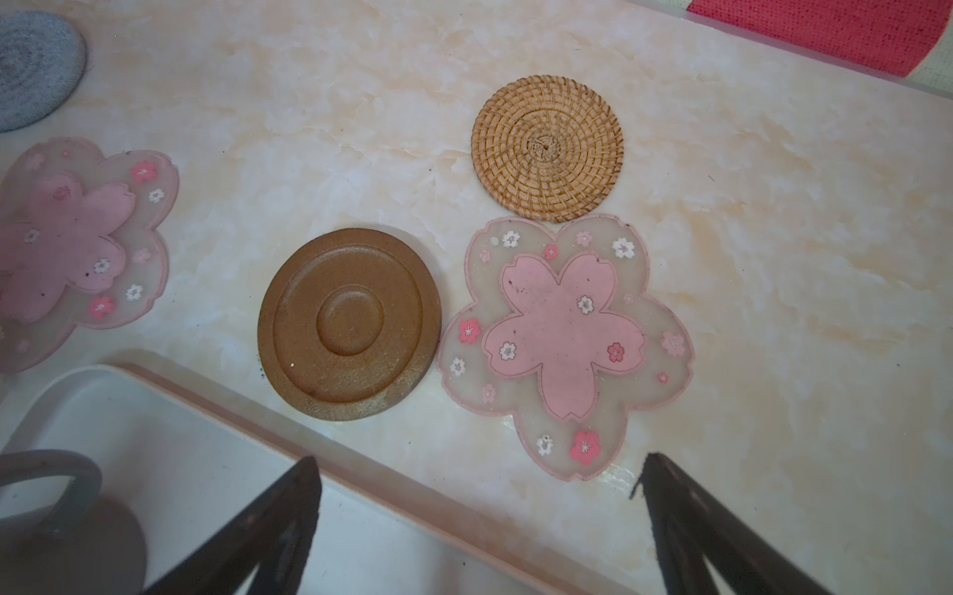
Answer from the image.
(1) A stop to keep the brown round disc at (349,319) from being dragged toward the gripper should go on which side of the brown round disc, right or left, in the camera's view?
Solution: Right
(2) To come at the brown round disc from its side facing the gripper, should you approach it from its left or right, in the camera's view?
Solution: Right
